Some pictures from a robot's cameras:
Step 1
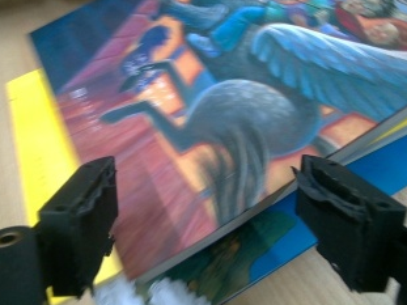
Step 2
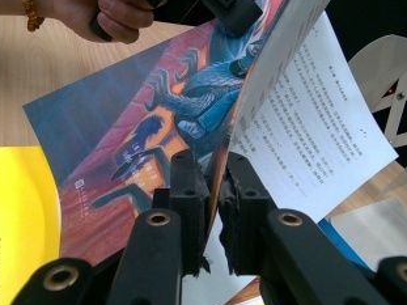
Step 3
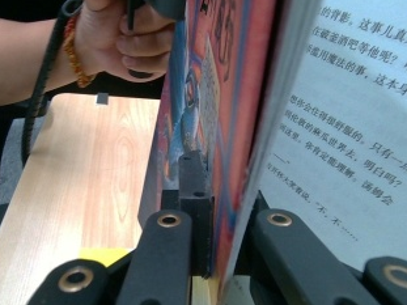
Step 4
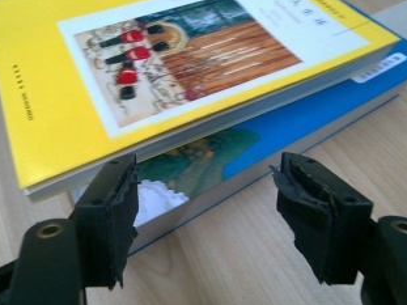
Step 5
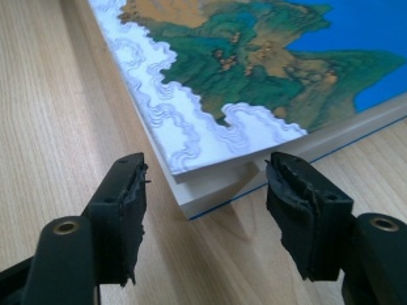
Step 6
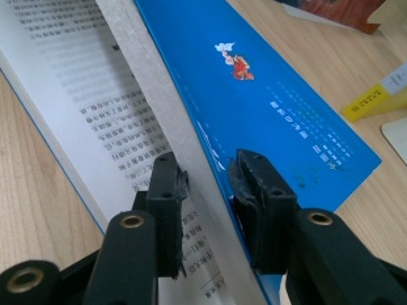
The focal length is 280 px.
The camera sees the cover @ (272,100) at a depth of 186 mm.
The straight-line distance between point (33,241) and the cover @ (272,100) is 157 mm.
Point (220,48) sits 197 mm from the camera.
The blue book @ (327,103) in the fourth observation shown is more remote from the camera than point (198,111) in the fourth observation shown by 32 mm.
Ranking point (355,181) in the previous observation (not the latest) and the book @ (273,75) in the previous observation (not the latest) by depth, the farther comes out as point (355,181) in the previous observation (not the latest).
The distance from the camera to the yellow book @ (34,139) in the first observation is 151 mm.
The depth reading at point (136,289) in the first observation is 125 mm.
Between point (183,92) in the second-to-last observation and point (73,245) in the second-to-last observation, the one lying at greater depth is point (183,92) in the second-to-last observation.
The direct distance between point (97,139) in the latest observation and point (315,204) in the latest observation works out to 118 mm.
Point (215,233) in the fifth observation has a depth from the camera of 125 mm.
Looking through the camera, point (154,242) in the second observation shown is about 62 mm away.
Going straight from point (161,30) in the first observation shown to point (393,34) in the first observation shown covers 109 mm.
